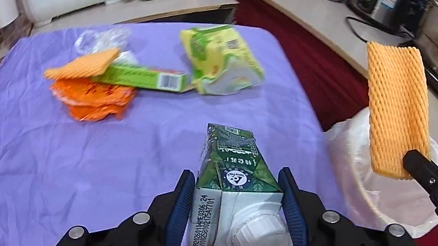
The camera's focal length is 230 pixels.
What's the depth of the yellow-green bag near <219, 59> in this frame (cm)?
Approx. 31.5 centimetres.
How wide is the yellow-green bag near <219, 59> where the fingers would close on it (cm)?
Approx. 10.6 centimetres.
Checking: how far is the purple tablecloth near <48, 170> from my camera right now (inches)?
Approx. 8.9 inches.
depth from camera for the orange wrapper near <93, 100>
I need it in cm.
Approx. 27.5 centimetres.
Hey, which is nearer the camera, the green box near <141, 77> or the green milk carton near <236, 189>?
The green milk carton.
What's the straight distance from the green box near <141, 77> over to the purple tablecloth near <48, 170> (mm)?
Approx. 195 millimetres.
